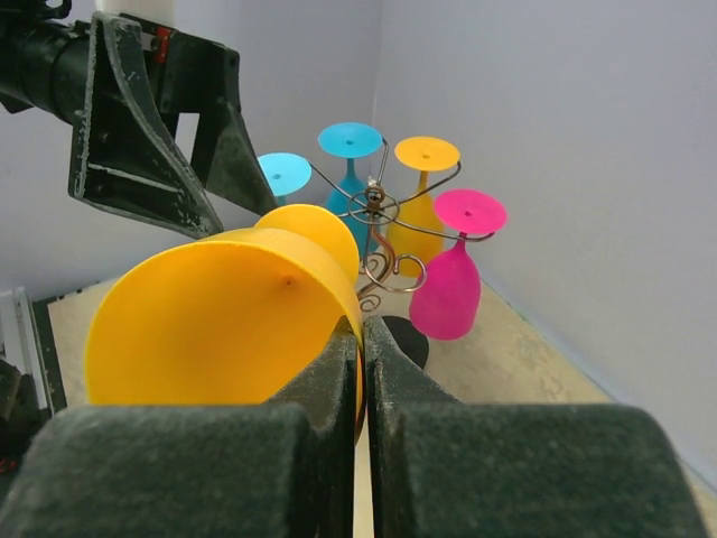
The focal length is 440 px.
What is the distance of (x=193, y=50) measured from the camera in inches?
11.21

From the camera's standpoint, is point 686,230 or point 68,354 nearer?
point 686,230

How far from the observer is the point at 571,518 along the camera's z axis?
0.029 metres

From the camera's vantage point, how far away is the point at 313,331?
0.185 m

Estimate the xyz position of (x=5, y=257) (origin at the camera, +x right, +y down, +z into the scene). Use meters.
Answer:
(-0.598, -0.029, 0.719)

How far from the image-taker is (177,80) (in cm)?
28.3

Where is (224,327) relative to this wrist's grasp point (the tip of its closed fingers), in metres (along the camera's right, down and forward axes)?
(-0.054, 0.005, 0.023)

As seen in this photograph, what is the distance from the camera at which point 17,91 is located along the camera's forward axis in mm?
270

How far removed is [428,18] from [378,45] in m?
0.148

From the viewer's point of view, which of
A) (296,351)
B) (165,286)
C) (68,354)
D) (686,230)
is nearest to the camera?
(165,286)

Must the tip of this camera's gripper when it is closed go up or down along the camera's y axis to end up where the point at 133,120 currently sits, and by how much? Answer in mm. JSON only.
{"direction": "up", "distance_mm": 100}

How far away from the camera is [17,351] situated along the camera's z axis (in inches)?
27.13

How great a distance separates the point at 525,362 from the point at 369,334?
2.205ft

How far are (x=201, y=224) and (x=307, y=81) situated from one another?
2.182ft

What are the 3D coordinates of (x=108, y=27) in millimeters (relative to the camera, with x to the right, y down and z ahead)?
(-123, -118, 207)

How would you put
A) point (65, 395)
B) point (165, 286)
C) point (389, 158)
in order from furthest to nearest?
point (389, 158) > point (65, 395) > point (165, 286)

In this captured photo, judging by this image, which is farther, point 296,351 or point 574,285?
point 574,285

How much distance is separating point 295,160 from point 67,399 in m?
0.502

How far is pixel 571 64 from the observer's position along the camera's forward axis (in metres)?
0.571

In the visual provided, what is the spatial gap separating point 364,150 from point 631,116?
331mm

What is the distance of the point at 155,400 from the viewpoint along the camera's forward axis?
0.146 metres

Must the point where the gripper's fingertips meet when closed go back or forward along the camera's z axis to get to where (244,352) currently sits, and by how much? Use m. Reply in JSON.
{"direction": "forward", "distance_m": 0.027}

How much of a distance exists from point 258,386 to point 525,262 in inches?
26.50

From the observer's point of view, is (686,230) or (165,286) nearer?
(165,286)

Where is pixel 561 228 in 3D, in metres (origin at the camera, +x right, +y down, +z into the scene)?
(0.303, -0.072, 0.677)

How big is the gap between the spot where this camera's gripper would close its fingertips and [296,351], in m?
0.046

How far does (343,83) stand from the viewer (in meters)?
0.873
